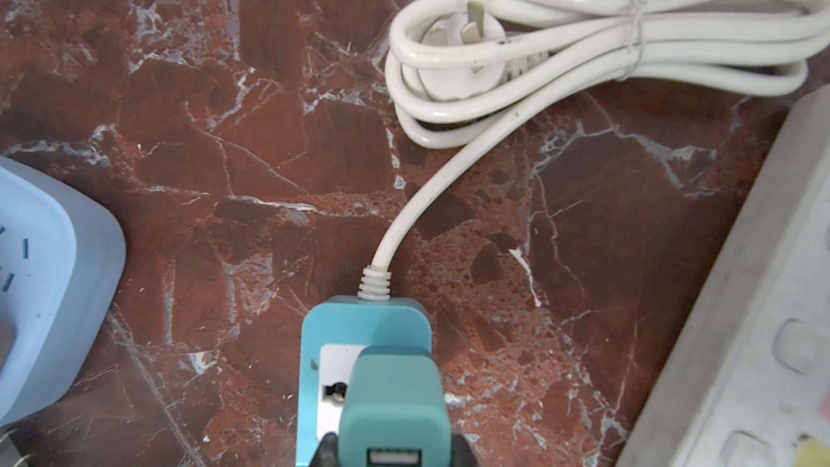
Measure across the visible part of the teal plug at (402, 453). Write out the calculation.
True size ≈ 2.5 cm
Edges: (338, 453), (450, 453)
Size in pixels = 450 − 338 = 112 px
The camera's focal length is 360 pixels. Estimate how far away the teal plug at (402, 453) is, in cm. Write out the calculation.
Distance from the camera = focal length × true size / size in pixels = 360 × 2.5 / 112 = 8.0 cm
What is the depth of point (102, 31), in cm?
17.8
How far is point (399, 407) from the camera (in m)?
0.081
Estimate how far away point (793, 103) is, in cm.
16.1
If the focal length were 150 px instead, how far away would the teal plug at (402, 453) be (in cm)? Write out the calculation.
Distance from the camera = focal length × true size / size in pixels = 150 × 2.5 / 112 = 3.3 cm
